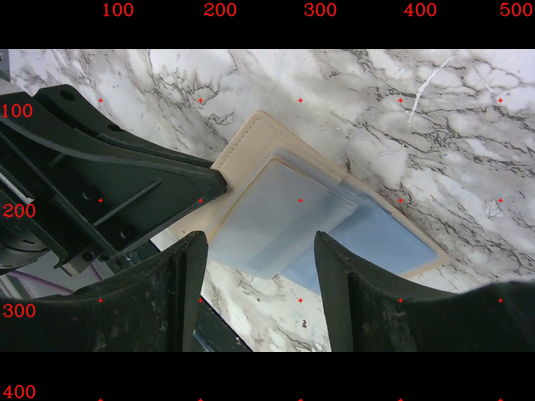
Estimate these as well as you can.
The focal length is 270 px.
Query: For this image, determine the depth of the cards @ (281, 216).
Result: 15.5 centimeters
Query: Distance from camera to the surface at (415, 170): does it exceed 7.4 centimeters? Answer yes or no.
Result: yes
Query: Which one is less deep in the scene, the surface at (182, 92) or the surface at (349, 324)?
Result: the surface at (349, 324)
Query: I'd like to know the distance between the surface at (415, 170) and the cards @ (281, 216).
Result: 9.6 centimeters
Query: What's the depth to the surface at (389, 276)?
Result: 8.5 centimeters
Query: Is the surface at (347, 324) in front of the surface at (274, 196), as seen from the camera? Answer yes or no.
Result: yes
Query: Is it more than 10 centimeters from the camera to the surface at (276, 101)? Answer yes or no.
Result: yes
